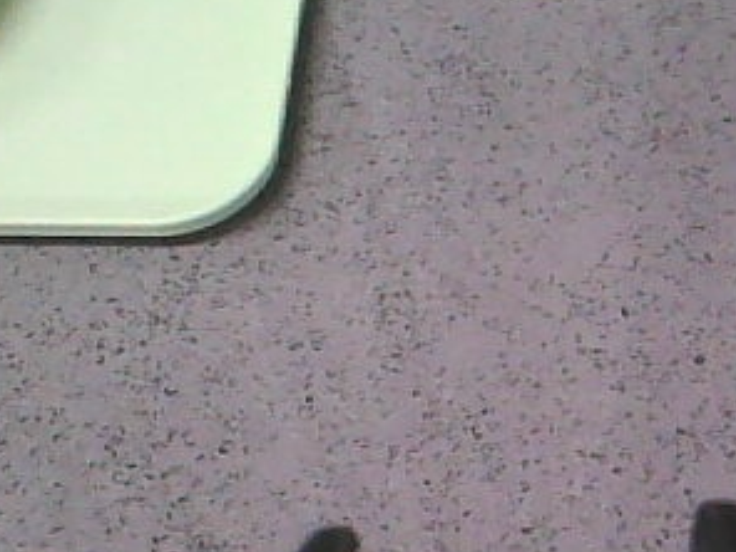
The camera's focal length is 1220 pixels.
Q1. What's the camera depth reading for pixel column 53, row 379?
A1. Depth: 14.5 inches.

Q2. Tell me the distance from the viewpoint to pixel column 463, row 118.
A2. Roughly 16.1 inches from the viewpoint.

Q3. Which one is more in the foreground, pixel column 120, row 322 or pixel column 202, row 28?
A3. Should be pixel column 120, row 322.

